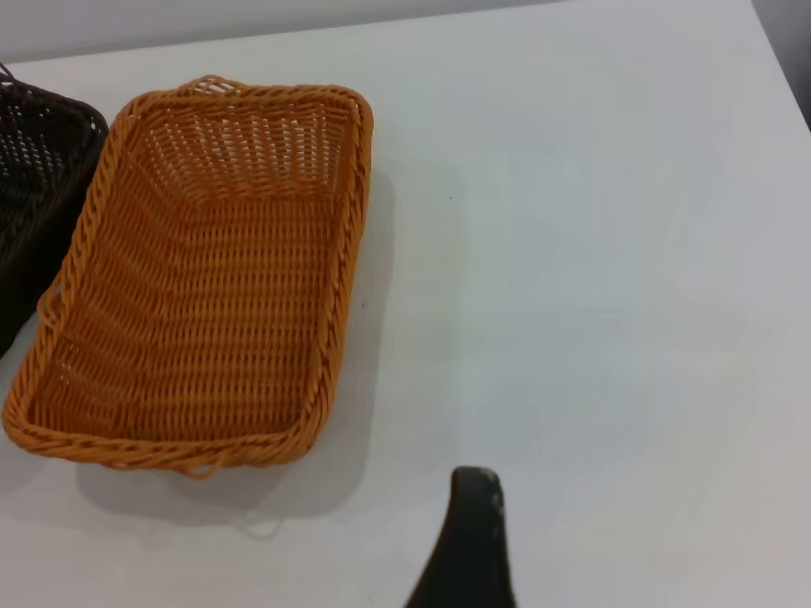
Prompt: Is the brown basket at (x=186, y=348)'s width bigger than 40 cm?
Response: No.

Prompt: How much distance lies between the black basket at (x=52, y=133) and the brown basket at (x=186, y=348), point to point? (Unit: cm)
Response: 23.9 cm.

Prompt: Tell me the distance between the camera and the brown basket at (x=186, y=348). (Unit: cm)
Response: 56.3 cm.

